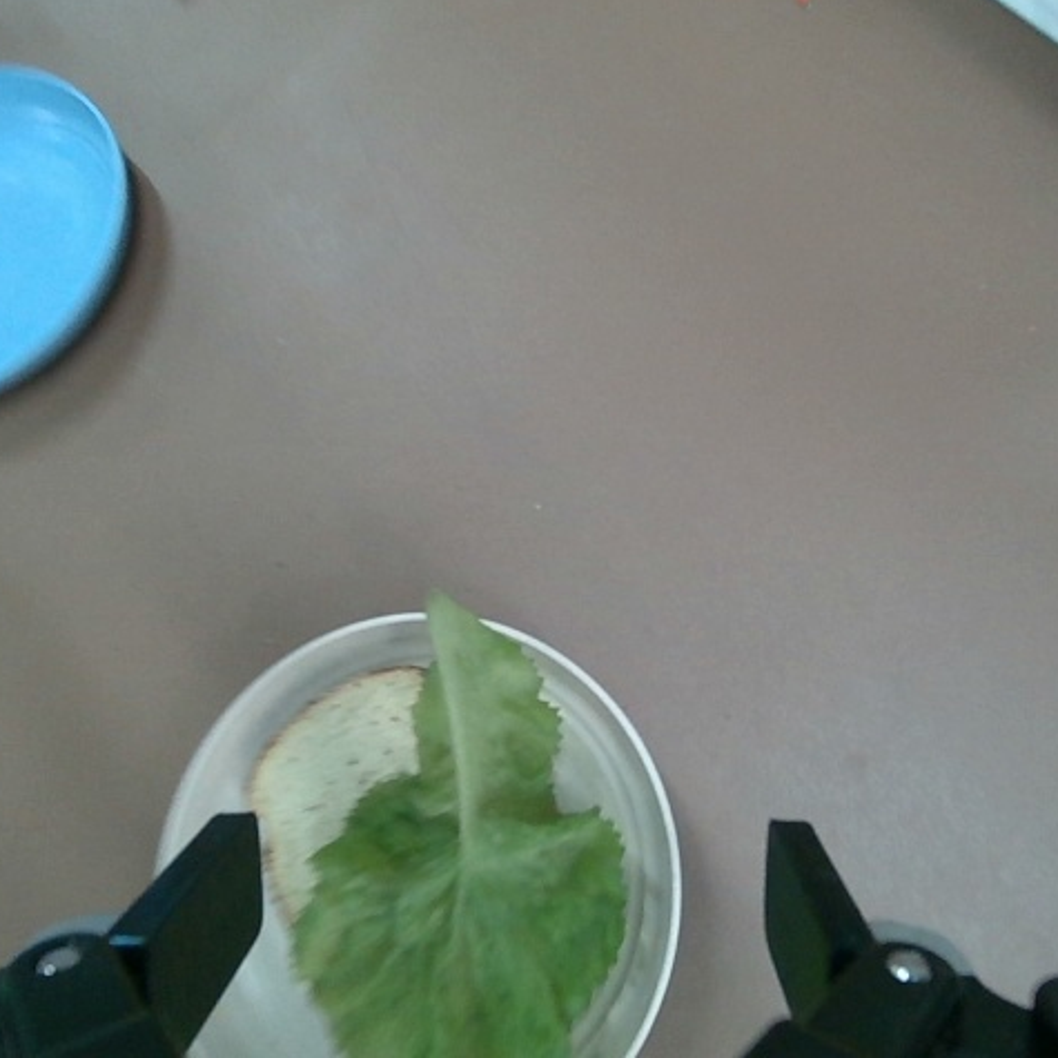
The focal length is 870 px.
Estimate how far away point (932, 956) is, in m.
0.10
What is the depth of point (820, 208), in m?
0.40
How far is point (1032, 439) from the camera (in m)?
0.36
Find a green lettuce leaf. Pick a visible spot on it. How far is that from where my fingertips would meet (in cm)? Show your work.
Where the fingertips would meet: pixel (521, 841), depth: about 16.4 cm
Green lettuce leaf: pixel (462, 925), depth: about 30.2 cm
Forward = object depth - fingertip depth = 30.2 - 16.4 = 13.8 cm
Right of the fingertips: about -3.0 cm
Down from the fingertips: about 8.0 cm
Straight-line distance = sqrt(forward^2 + right^2 + down^2) = sqrt(13.8^2 + (-3.0)^2 + 8.0^2) = 16.2 cm
